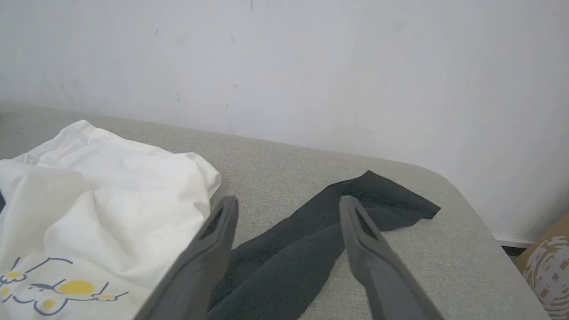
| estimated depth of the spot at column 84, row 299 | 0.18 meters. |
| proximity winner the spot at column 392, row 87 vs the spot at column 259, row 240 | The spot at column 259, row 240. |
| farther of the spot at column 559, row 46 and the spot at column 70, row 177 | The spot at column 559, row 46. |
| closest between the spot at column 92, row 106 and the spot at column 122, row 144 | The spot at column 122, row 144. |
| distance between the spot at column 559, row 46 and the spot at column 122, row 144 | 0.78 meters. |
